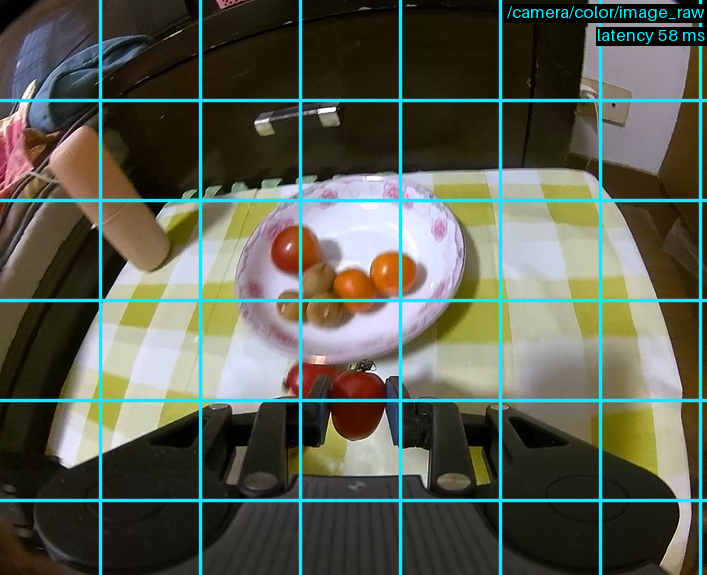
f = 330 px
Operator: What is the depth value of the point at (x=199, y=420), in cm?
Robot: 8.0cm
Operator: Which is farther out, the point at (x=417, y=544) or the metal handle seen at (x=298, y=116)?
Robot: the metal handle seen at (x=298, y=116)
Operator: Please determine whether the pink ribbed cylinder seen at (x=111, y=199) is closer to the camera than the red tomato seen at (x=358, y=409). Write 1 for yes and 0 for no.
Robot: 0
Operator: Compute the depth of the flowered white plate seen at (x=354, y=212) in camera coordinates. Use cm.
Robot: 29.8cm
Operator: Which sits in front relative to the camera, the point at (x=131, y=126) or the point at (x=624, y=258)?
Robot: the point at (x=624, y=258)
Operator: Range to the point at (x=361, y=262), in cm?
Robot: 27.2cm
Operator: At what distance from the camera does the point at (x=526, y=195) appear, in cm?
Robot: 27.3cm
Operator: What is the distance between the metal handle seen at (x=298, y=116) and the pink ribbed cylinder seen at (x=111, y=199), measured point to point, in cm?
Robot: 20.4cm
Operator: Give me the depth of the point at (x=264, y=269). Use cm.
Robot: 27.5cm
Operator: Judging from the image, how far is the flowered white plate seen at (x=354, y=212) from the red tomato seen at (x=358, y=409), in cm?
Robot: 21.1cm
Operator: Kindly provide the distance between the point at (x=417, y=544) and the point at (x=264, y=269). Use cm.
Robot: 26.0cm
